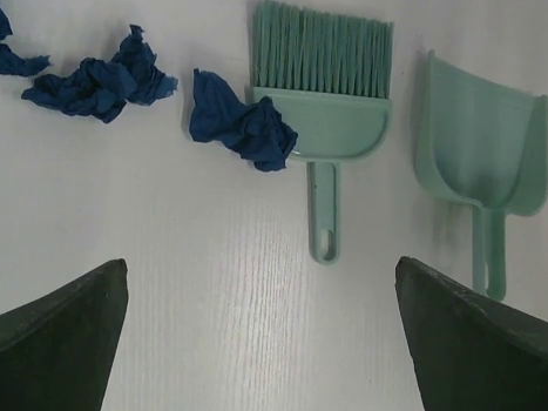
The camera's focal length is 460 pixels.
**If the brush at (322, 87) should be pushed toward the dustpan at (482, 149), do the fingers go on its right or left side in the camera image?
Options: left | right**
left

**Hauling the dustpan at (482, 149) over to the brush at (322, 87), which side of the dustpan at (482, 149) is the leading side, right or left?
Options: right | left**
left

